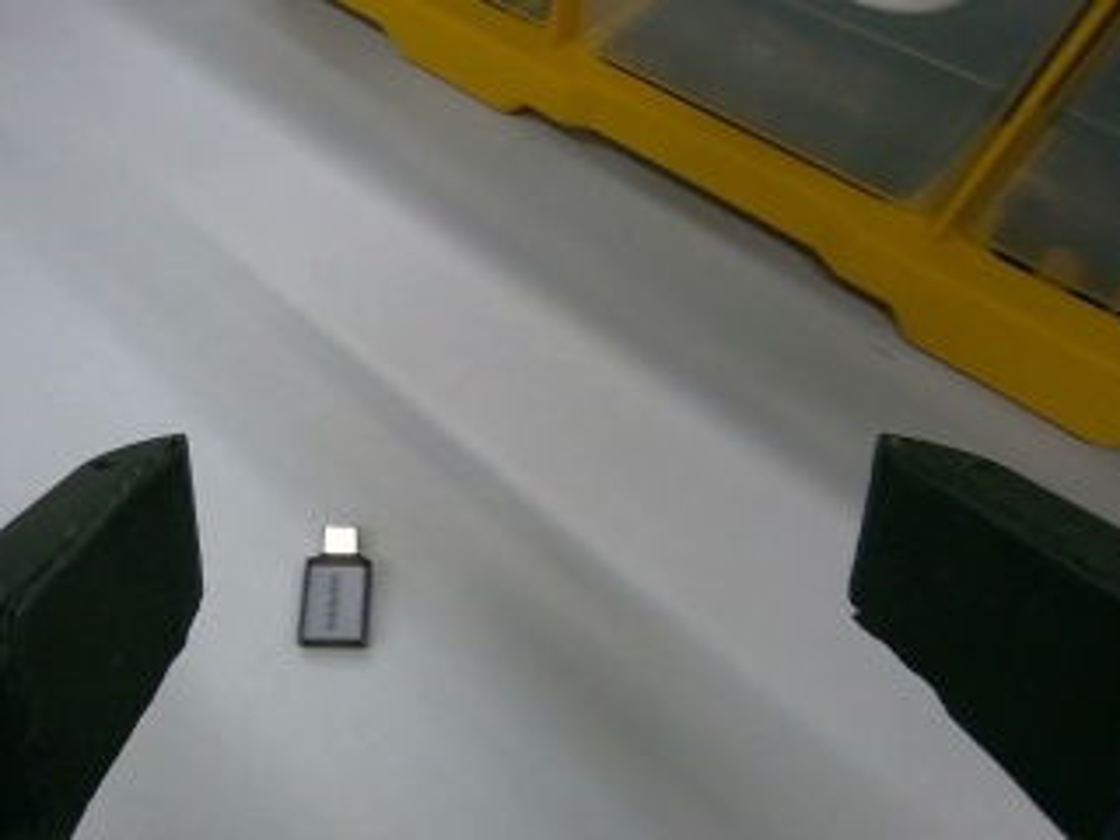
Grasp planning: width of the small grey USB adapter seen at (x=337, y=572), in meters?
~0.014 m.
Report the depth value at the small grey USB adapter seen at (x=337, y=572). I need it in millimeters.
~164 mm.
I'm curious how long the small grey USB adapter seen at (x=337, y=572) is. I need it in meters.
~0.026 m.
